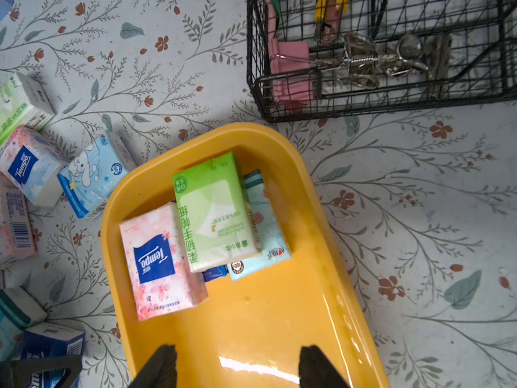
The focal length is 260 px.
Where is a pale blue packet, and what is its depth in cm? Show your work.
Pixel: (95, 172)
Opposite edges: (69, 202), (126, 149)
Span in the image = sqrt((126 - 69)^2 + (202 - 149)^2) = 78 px
True span: about 7.9 cm
Distance from the camera = focal length * true span / span in the image = 260 * 7.9 / 78 = 26.3 cm
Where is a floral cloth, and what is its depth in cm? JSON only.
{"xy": [470, 201], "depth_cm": 20.7}
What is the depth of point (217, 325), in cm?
24.4
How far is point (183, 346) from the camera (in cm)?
23.8
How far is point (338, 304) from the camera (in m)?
0.208
